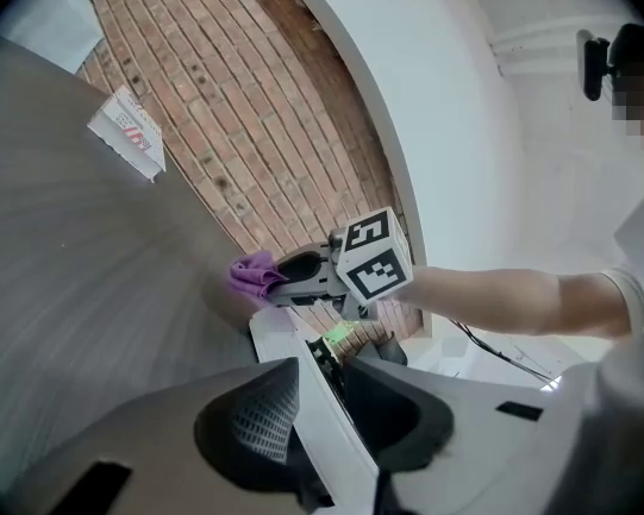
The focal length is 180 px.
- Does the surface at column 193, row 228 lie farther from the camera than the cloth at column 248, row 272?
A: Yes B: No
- A
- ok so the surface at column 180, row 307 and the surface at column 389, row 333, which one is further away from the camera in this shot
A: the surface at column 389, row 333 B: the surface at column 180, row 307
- A
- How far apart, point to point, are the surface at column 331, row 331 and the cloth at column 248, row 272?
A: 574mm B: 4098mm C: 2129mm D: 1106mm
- A
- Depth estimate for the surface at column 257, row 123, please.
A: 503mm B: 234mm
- A
